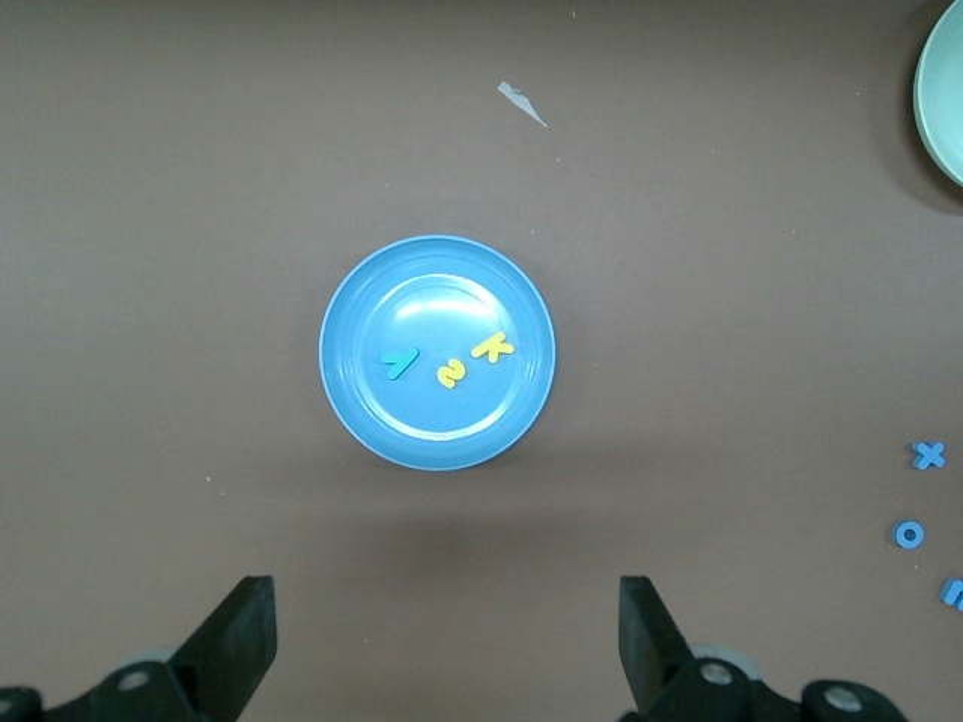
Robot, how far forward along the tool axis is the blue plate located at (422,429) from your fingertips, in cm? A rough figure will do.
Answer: 34 centimetres
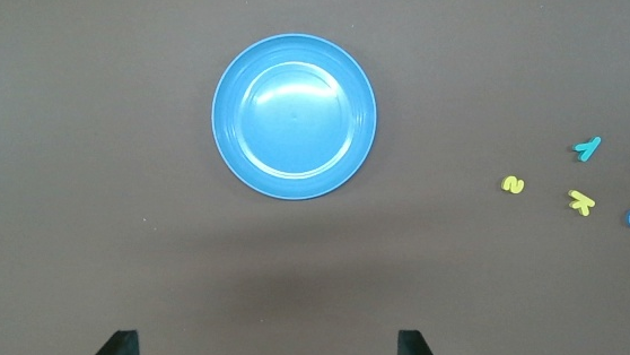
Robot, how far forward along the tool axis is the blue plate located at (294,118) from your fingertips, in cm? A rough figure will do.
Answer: 39 centimetres
